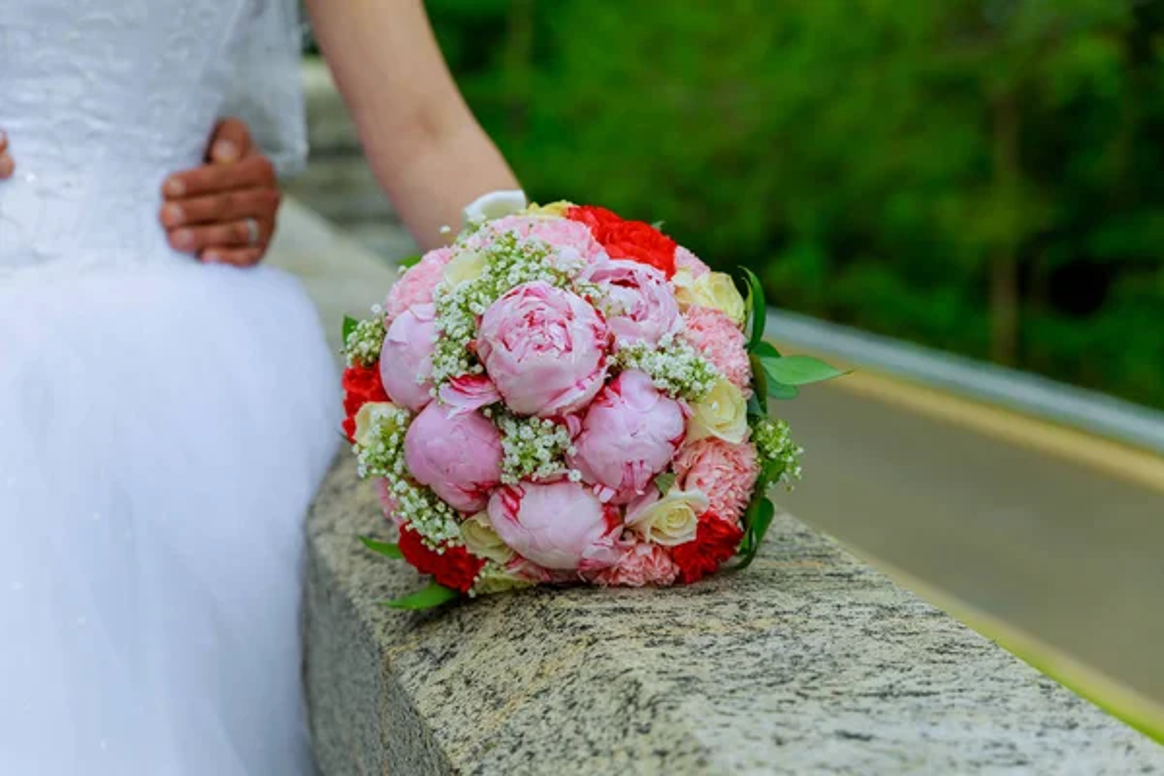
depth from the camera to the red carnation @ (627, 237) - 133 cm
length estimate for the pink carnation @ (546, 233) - 8 cm
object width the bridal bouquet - 29 cm
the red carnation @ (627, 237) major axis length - 7 cm
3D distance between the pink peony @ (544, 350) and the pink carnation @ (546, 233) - 12 cm
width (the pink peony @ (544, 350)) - 8 cm
